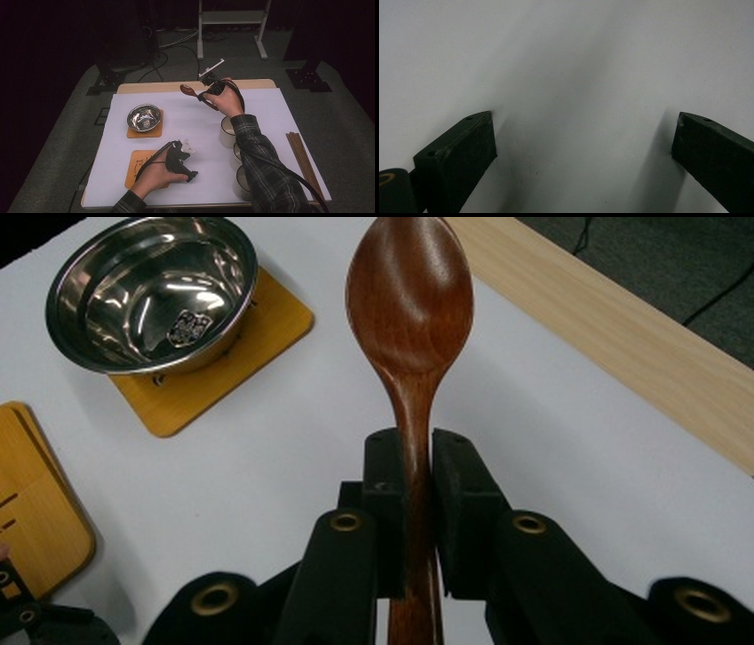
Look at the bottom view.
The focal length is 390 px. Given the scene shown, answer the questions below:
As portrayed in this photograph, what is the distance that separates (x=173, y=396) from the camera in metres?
0.268

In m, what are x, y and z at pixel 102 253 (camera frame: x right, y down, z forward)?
(-0.190, -0.123, 0.266)

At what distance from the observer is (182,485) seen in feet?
0.811

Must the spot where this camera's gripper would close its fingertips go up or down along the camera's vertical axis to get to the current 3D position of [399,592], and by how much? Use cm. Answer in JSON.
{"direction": "down", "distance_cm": 2.6}

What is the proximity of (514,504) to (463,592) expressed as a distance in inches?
6.65

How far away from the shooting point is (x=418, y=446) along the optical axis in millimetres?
96

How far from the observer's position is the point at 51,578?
0.223 m

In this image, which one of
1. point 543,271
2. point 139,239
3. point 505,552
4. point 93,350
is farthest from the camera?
point 543,271

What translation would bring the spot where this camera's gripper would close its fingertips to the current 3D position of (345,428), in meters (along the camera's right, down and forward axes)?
(-0.029, -0.008, 0.143)

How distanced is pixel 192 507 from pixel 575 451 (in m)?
0.242

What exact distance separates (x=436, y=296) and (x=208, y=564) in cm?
20.6

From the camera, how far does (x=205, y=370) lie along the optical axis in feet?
0.900

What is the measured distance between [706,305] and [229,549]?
1.438 m

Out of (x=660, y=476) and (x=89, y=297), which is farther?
(x=89, y=297)

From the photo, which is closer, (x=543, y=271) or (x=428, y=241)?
(x=428, y=241)

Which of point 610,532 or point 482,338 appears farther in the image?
point 482,338

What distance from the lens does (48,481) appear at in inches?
9.70

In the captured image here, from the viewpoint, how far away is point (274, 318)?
28.9 centimetres

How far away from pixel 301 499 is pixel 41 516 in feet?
0.531

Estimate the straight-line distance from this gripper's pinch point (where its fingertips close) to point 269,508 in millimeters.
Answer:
152

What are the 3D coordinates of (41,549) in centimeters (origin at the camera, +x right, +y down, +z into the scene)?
(-20.1, 7.1, 23.0)

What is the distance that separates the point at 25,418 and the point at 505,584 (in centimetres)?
34.1

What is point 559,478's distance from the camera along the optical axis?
0.235 metres

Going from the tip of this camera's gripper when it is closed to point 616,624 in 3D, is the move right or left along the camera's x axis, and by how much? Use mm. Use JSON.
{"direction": "right", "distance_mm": 21}

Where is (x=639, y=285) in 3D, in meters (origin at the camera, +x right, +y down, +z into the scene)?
(0.794, -0.438, 1.159)

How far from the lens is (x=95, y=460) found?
25.8 cm

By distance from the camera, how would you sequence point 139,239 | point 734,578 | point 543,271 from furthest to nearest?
point 543,271
point 139,239
point 734,578
